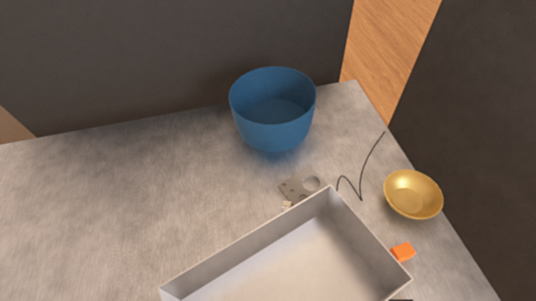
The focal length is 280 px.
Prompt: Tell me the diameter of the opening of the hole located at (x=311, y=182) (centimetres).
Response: 4.6

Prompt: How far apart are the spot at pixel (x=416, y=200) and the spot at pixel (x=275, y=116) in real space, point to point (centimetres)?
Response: 44.5

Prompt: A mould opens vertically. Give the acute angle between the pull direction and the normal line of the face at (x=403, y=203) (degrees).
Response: 0

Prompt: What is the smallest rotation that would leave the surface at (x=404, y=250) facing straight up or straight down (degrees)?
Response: 0

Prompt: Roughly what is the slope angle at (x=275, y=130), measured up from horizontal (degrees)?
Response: 88

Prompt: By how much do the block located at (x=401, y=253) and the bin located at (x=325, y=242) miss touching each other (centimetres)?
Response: 4.5

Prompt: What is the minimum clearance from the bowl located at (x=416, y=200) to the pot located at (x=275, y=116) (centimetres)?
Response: 23.6

